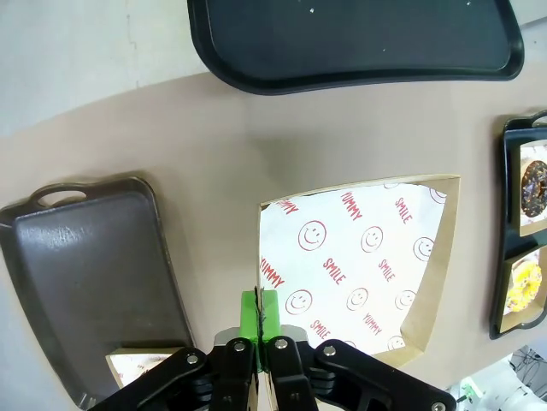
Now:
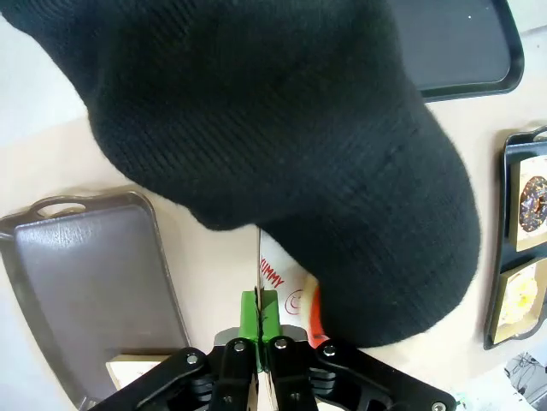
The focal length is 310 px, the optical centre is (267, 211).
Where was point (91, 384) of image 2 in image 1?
[92, 380]
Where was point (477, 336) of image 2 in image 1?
[482, 325]
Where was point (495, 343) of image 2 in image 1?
[501, 332]
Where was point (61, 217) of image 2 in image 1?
[61, 206]
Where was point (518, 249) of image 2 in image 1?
[521, 235]
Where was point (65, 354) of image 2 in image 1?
[65, 348]
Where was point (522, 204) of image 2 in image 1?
[524, 188]
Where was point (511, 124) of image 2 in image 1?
[510, 110]
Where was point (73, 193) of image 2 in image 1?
[74, 181]
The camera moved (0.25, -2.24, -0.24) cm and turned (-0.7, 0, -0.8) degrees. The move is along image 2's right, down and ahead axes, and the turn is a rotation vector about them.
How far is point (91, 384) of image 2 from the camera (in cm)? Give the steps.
In image 1: (92, 380)
Lens distortion: too large to triangulate
Depth ≈ 42.0 cm
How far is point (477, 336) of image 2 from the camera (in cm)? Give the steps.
In image 1: (482, 325)
Lens distortion: too large to triangulate
Depth ≈ 45.8 cm
